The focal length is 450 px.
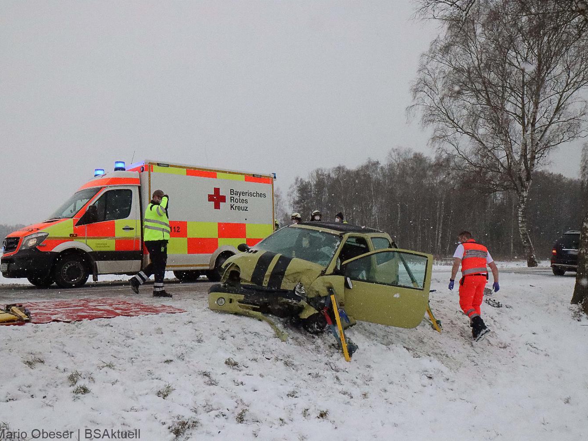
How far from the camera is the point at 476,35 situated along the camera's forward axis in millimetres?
17069

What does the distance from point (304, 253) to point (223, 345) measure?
1.90m

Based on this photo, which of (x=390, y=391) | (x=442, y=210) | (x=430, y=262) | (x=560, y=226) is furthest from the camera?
(x=560, y=226)

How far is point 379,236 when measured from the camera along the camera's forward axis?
22.1ft

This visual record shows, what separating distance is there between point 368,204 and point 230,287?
142 ft

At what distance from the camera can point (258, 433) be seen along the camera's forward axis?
3516 millimetres

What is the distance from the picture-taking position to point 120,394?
3.51 metres

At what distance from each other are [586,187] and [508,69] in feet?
96.7

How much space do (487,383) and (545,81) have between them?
19.1m

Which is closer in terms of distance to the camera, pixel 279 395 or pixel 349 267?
pixel 279 395

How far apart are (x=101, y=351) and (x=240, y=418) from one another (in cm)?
148

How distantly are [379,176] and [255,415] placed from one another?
47878 mm

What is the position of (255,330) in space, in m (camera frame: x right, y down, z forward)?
(-0.44, 1.27, 5.12)

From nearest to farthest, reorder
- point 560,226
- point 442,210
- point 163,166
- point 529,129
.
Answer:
point 163,166 → point 529,129 → point 442,210 → point 560,226

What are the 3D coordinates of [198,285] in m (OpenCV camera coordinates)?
(-2.31, 1.57, 10.72)

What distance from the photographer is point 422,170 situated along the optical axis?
154ft

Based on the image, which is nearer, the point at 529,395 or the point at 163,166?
the point at 529,395

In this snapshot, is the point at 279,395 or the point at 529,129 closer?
the point at 279,395

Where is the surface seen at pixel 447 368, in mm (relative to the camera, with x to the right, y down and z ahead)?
(2024, 1954, 5942)

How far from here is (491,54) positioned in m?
20.7

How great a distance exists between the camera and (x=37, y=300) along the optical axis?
6846 mm

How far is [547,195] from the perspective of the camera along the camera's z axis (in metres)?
53.5

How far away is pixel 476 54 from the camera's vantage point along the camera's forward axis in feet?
70.5
